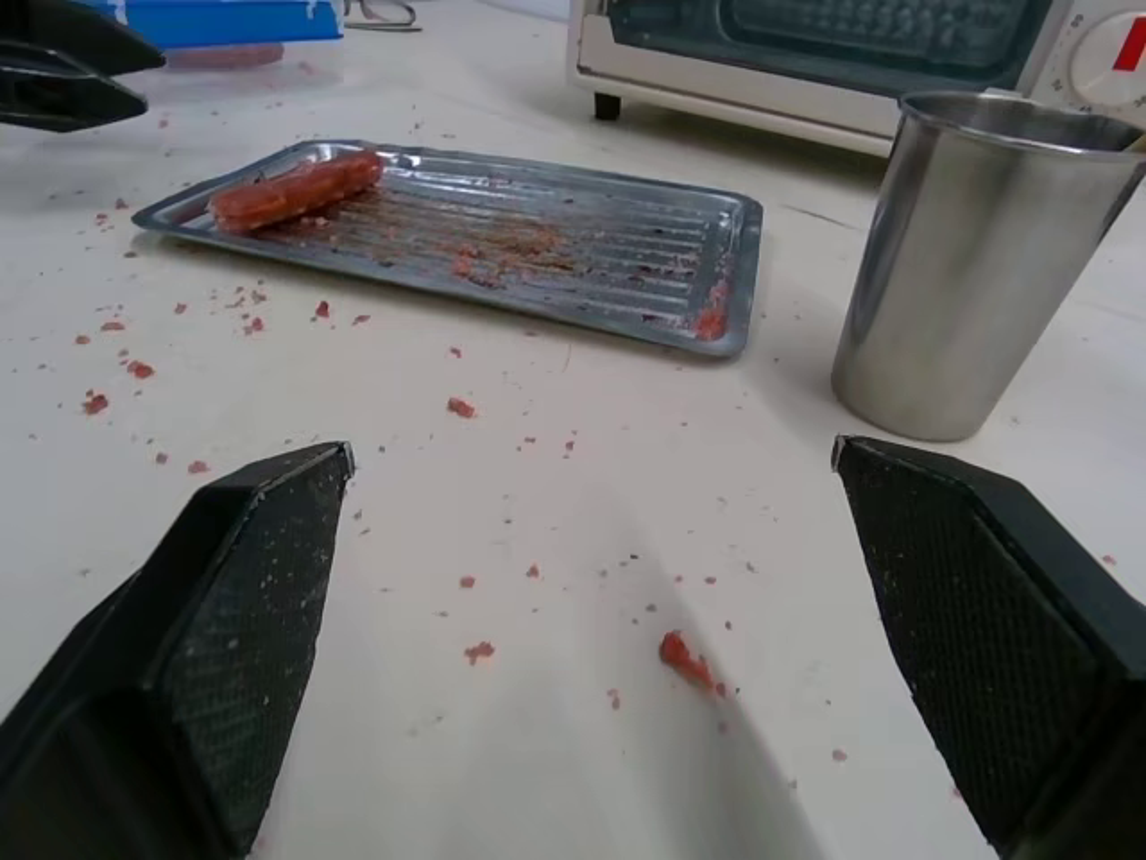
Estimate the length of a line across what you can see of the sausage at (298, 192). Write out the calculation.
Physical size ≈ 2.0 cm
Opposite edges: (291, 170), (305, 213)
Size in pixels = √((305 - 291)² + (213 - 170)²) = 45 px
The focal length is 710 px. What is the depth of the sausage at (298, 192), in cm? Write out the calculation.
Depth = focal length · physical size / size in pixels = 710 · 2.0 / 45 = 31.6 cm
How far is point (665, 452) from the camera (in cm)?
19.7
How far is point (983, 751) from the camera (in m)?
0.069
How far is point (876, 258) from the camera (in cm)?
20.5
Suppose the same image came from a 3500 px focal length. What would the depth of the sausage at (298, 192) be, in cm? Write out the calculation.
Depth = focal length · physical size / size in pixels = 3500 · 2.0 / 45 = 155.6 cm
